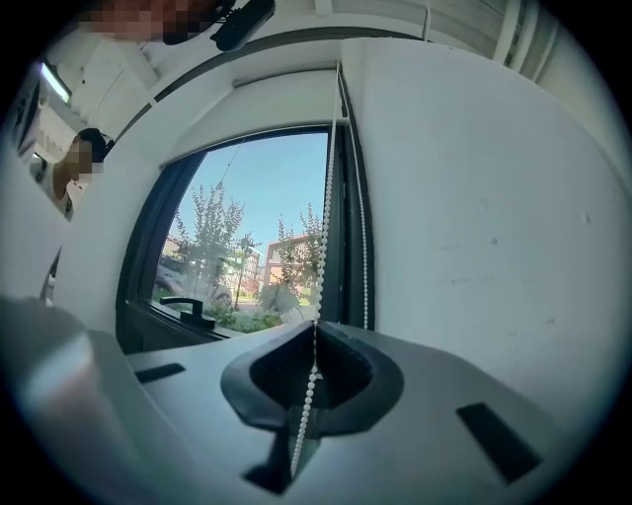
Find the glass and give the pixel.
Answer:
(258, 228)

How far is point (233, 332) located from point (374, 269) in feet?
1.074

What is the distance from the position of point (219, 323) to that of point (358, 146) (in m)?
0.535

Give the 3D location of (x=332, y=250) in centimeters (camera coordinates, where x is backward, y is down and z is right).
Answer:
(-26.7, -0.1, 2.8)

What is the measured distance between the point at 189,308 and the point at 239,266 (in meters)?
0.183

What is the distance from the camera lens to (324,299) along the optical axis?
24.3 centimetres

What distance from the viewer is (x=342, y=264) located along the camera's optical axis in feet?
0.845

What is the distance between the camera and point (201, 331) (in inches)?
10.32

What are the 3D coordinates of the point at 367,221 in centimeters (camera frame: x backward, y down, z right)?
(-23.5, -4.8, 8.4)

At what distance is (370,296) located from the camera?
7.86 inches

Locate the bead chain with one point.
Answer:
(327, 196)

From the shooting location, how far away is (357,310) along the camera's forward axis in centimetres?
19.5

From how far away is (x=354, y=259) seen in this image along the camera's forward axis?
0.220 m

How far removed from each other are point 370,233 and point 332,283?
0.104 m

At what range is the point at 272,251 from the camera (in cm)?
34.3

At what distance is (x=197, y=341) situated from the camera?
0.236 metres

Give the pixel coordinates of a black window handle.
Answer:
(195, 307)
